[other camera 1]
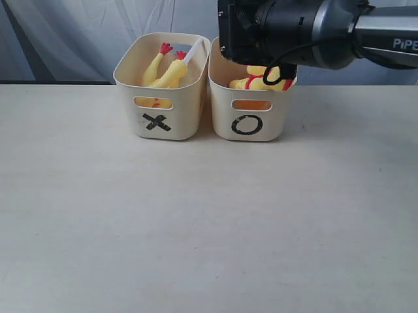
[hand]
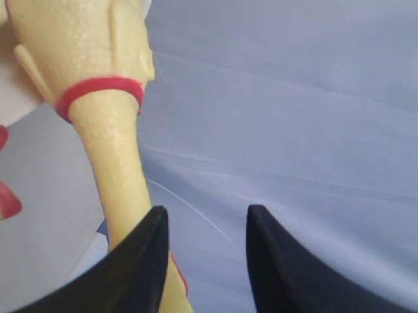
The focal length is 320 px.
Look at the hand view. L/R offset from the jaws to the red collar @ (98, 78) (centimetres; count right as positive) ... -6
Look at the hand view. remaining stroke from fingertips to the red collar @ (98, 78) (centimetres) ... 8
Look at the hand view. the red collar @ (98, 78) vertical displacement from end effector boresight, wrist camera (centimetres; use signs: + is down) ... -4
